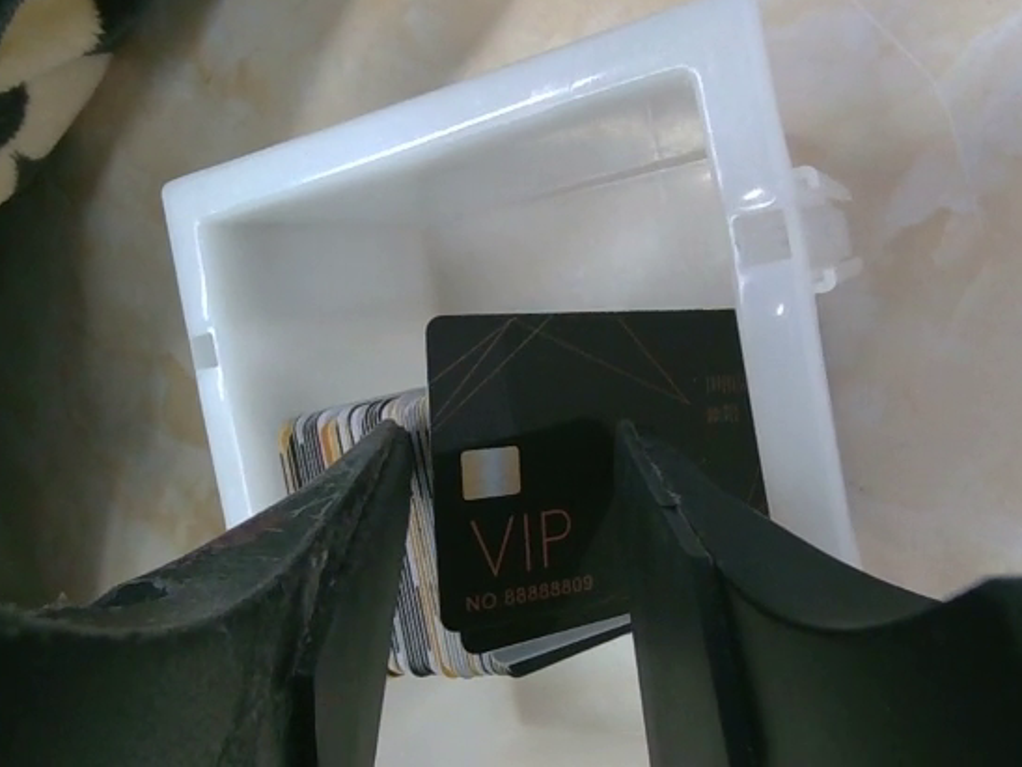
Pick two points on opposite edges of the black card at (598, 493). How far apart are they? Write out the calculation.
True span ≈ 5.5 cm
Edge pixels: (591, 314), (603, 618)
Span in pixels = √((603 - 591)² + (618 - 314)²) = 304 px
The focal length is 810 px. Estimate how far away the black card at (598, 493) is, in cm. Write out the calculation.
Depth = focal length × true span / span in pixels = 810 × 5.5 / 304 = 14.7 cm
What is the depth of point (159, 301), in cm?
27.8
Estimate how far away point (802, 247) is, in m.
0.11
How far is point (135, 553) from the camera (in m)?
0.30
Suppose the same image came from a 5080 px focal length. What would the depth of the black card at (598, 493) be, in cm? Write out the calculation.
Depth = focal length × true span / span in pixels = 5080 × 5.5 / 304 = 91.9 cm
